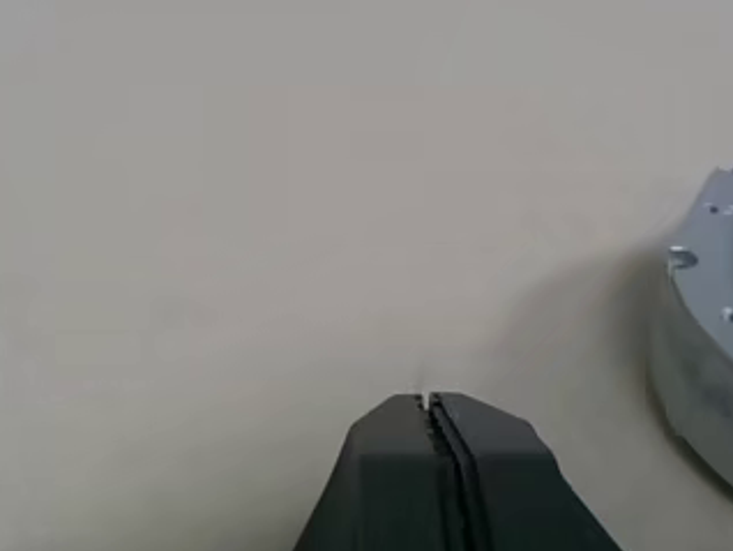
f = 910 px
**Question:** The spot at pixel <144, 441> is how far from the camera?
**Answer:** 16.7 centimeters

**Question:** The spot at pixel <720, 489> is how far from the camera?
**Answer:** 16.1 centimeters

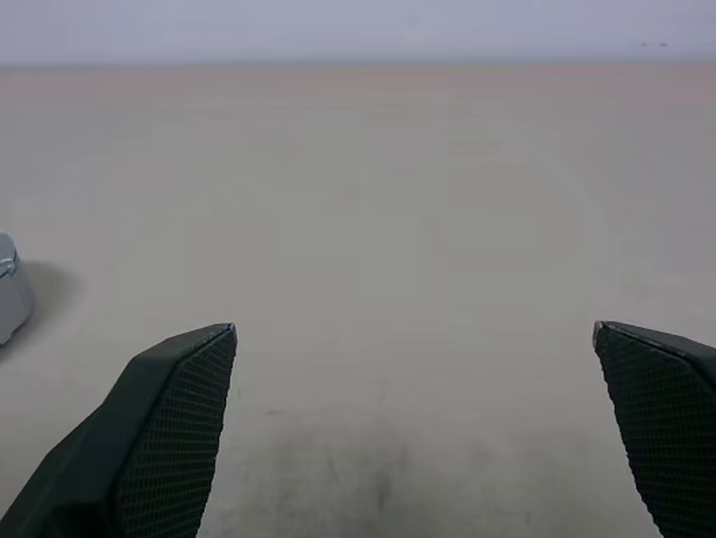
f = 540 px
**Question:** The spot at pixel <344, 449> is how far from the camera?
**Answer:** 16.6 centimeters

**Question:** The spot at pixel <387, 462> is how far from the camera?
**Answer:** 16.3 centimeters

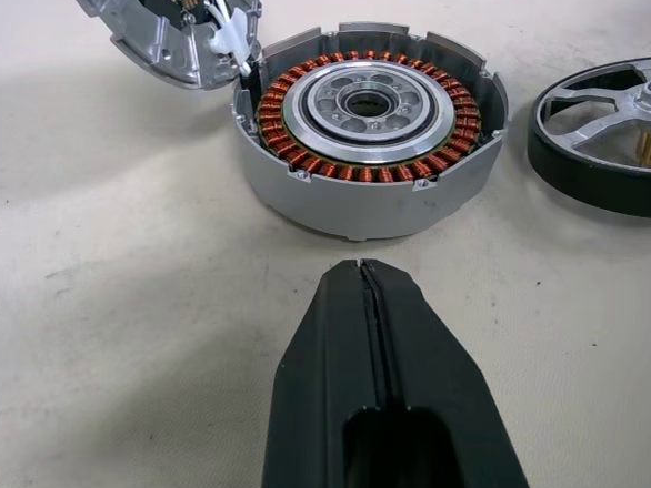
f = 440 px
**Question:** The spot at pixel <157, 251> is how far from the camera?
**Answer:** 14.0 centimeters

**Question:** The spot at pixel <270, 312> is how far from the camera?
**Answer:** 12.6 centimeters

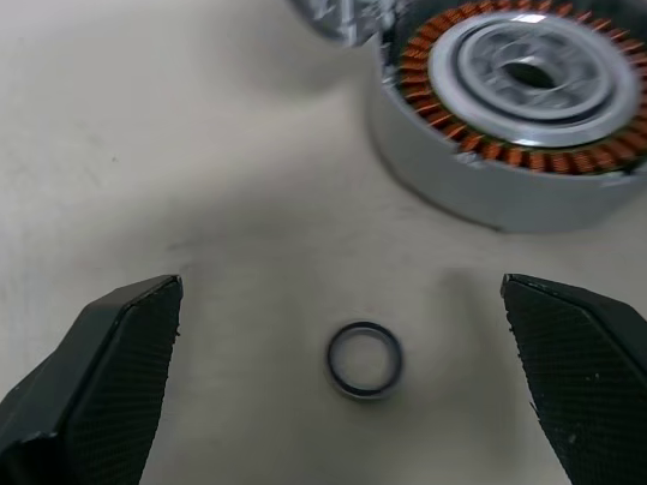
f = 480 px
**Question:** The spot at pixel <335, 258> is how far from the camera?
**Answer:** 13.2 centimeters

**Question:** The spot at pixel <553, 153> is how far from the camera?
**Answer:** 12.6 centimeters

